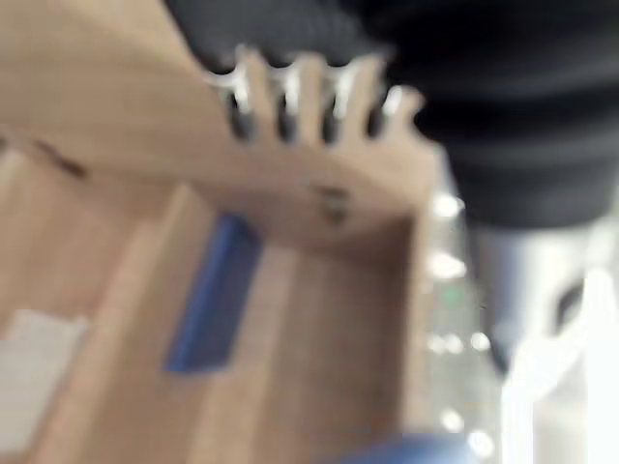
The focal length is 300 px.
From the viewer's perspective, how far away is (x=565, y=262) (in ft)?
0.417

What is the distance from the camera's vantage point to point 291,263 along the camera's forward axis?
24.49 inches

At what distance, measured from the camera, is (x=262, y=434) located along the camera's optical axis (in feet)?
1.642

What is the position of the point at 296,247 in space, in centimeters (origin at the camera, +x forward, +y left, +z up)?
(60.8, 4.0, 0.3)

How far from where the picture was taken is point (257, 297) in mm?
593

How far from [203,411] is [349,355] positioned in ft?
0.868

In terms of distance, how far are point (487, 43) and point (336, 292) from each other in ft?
1.770

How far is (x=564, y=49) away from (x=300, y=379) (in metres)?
0.555

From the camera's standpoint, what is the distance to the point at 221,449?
48.7 cm

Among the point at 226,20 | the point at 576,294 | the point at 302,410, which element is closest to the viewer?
the point at 226,20

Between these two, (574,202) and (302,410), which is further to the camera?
(302,410)

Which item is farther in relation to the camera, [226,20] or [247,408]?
[247,408]

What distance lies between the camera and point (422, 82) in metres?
0.083

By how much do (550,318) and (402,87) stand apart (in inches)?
5.53

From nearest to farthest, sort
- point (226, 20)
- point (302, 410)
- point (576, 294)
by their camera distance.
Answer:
1. point (226, 20)
2. point (576, 294)
3. point (302, 410)

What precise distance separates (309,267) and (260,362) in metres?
0.200

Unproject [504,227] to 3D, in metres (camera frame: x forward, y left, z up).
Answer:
(0.119, -0.074, 0.009)

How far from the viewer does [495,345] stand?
170mm

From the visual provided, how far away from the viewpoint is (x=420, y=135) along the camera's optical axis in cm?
10.3

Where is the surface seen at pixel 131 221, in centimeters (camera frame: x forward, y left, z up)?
(63.7, 38.8, 5.8)

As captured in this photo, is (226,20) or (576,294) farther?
(576,294)

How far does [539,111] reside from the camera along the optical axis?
79 millimetres

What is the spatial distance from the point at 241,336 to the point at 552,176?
1.804 feet
